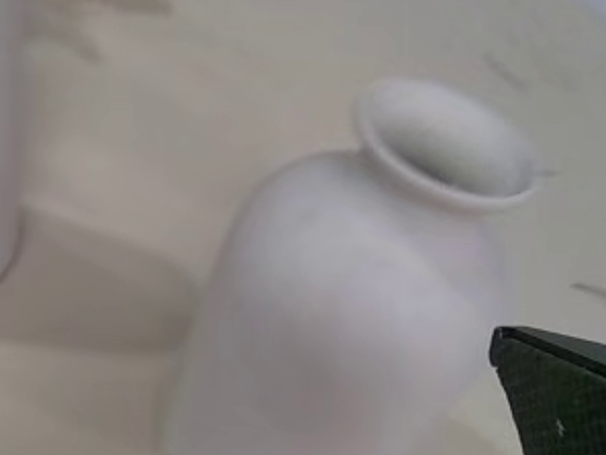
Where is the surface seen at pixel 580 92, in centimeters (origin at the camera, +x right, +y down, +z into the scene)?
(18.4, -9.0, 58.8)

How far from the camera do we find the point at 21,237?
0.305m

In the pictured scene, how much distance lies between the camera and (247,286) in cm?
21.4

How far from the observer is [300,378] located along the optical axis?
208 millimetres

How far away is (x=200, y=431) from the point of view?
0.243 m

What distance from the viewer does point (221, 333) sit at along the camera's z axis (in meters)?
0.227

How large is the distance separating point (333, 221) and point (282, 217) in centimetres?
1.4

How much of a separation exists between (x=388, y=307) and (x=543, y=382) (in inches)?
3.92

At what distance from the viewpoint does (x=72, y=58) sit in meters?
0.409

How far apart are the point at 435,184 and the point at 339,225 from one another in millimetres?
27

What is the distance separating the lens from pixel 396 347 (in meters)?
0.198

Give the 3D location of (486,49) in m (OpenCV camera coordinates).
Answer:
(0.123, -0.121, 0.591)

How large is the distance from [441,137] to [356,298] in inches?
1.91

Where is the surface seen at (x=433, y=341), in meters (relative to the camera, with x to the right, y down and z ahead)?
(0.030, 0.028, 0.198)

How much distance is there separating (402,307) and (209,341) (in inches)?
2.55

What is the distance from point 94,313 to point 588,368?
23.0cm

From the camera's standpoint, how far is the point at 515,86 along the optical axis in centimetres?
56.0

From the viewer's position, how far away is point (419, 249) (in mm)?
194
